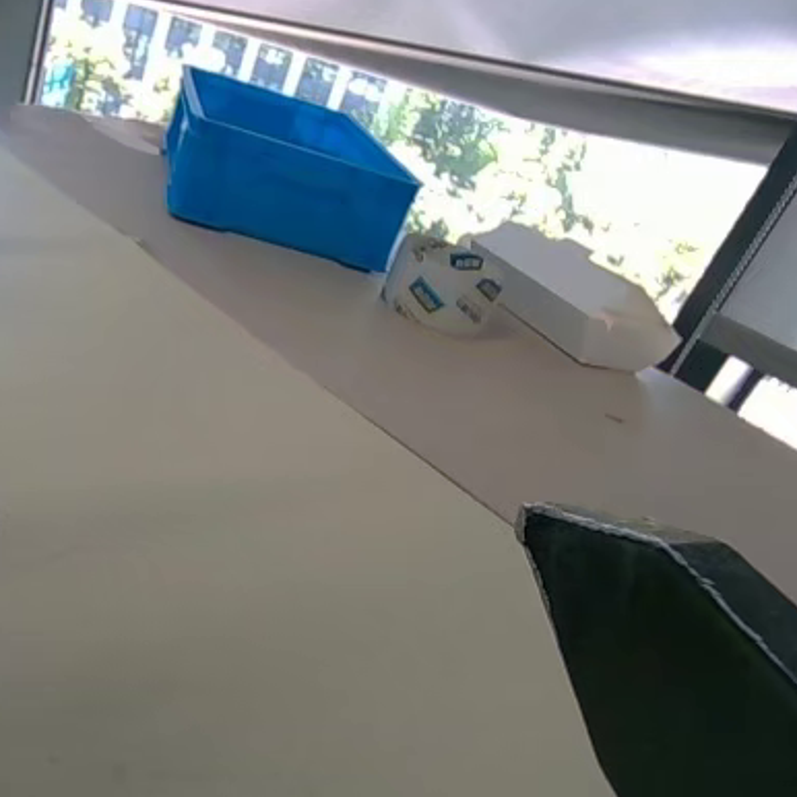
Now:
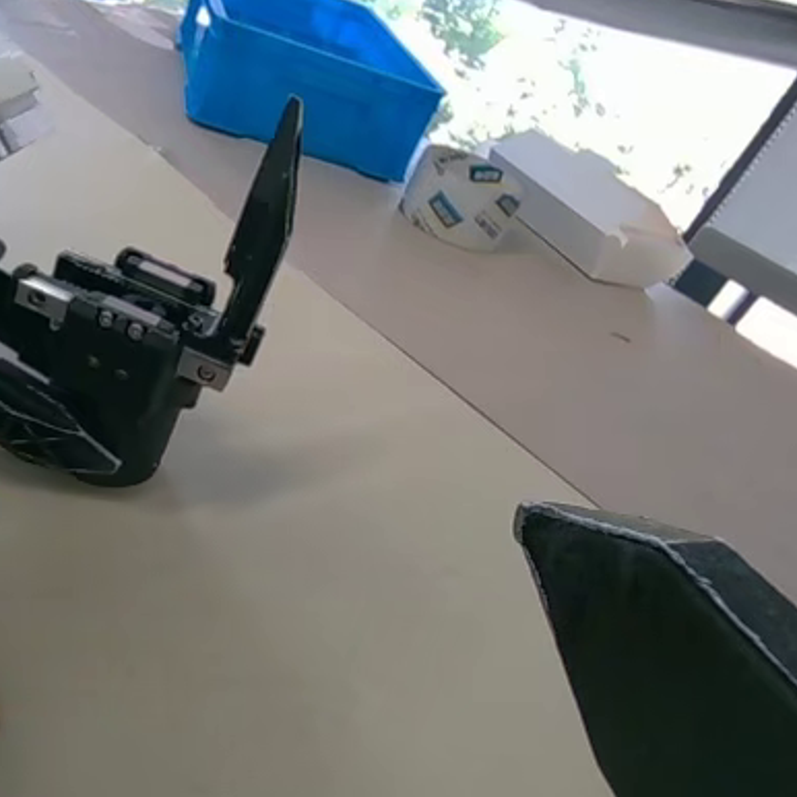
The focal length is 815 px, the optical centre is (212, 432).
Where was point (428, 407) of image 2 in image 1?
[404, 481]
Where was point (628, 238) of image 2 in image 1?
[614, 321]
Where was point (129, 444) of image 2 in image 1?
moved
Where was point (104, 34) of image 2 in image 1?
[92, 141]
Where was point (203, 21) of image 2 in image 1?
[185, 125]
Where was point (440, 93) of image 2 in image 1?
[416, 185]
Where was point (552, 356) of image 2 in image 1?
[539, 434]
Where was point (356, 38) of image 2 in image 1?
[337, 142]
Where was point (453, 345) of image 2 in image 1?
[433, 422]
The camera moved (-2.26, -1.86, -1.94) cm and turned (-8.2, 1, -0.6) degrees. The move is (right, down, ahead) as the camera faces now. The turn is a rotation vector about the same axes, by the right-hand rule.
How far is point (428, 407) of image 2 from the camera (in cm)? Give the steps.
Same point in image 1: (404, 481)
Lens distortion: small
Without the rotation = (404, 481) rotated by (8.2, -1, 0.6) degrees = (389, 366)
Disparity in y = 366 - 407 = -41 px
Pixels from centre = 366 - 432 = -66 px
Depth = (focal length × move down - pixels from centre × move ahead) / disparity = (815 × (-1.86) - (-66) × (-1.94)) / (-41) = (-1515.9 - 128.04) / (-41) = -1643.94 / (-41) = 40.1 cm
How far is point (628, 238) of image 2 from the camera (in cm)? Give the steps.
Same point in image 1: (614, 321)
Lens distortion: small
Without the rotation = (614, 321) rotated by (8.2, -1, 0.6) degrees = (610, 205)
Disparity in y = 205 - 238 = -33 px
Pixels from centre = 205 - 432 = -227 px
Depth = (focal length × move down - pixels from centre × move ahead) / disparity = (815 × (-1.86) - (-227) × (-1.94)) / (-33) = (-1515.9 - 440.38) / (-33) = -1956.28 / (-33) = 59.3 cm
